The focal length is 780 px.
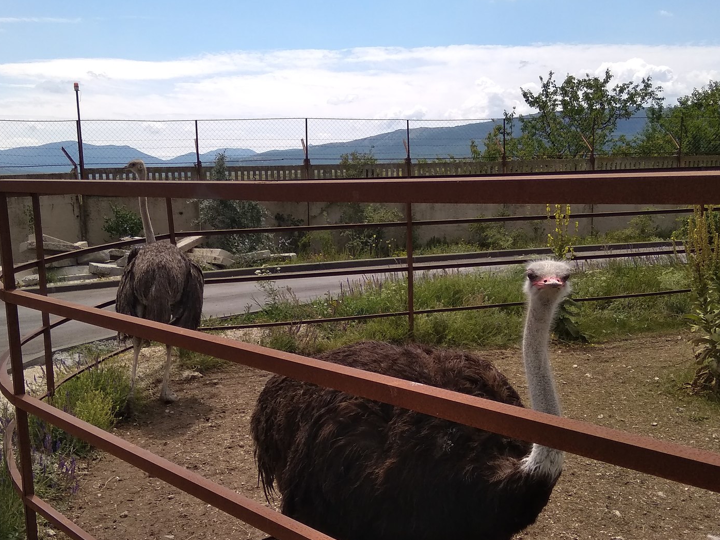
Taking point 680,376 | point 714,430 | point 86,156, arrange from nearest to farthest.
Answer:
point 714,430
point 680,376
point 86,156

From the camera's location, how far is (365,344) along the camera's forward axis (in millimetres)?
2813

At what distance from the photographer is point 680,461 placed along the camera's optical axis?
3.37 ft

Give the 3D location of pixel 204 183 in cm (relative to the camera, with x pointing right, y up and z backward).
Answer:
(-38, 21, -191)

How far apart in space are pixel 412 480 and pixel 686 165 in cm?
1775

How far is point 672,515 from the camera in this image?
3.81 metres

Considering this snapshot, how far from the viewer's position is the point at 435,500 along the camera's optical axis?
2.23 m

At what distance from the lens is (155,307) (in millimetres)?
5524

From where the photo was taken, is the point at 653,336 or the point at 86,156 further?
the point at 86,156

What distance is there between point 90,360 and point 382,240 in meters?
9.58

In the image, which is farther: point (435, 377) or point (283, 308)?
point (283, 308)

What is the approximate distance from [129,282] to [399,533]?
3957mm

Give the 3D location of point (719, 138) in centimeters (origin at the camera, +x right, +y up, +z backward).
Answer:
(1009, 368, -2233)

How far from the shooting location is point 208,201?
15779 millimetres

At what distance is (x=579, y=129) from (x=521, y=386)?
20.9 m

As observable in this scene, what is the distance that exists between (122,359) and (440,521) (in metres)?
4.91

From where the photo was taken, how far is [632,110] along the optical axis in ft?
88.6

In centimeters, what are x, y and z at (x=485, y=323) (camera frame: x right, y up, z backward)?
(118, -51, -740)

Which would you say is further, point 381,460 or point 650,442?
point 381,460

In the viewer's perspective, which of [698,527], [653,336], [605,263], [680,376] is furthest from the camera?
[605,263]

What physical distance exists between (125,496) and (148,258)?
2.10m

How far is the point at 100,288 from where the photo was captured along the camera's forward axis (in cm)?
1189

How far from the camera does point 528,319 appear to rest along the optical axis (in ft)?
7.95
